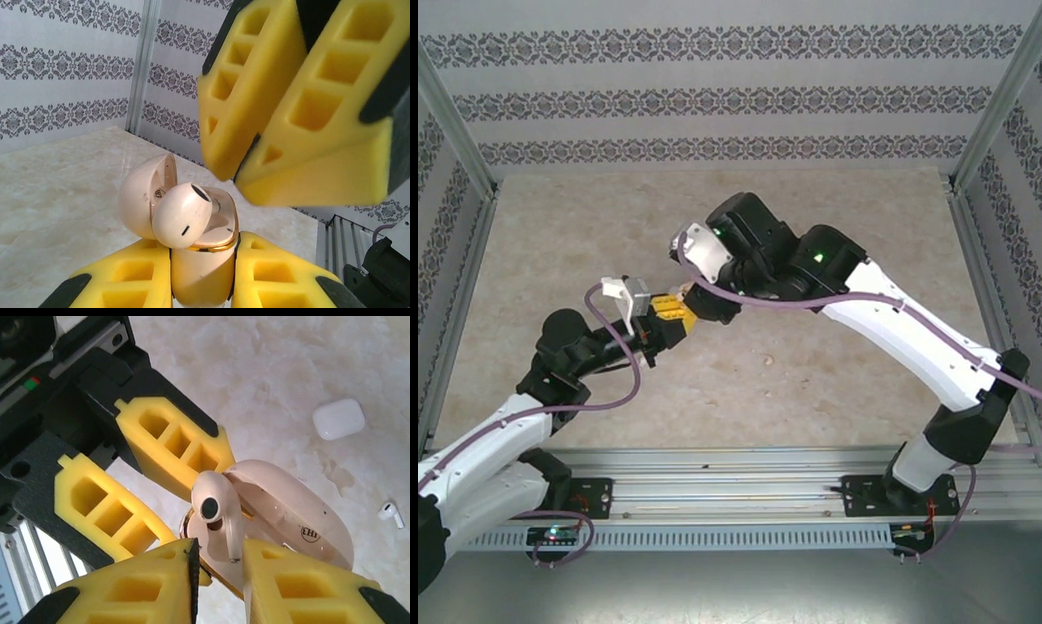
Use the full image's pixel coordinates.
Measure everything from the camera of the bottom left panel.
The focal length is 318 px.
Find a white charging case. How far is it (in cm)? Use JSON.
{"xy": [338, 419], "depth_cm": 38.6}
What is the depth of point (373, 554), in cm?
35.9
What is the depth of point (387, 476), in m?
0.38
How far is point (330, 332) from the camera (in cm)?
43.9
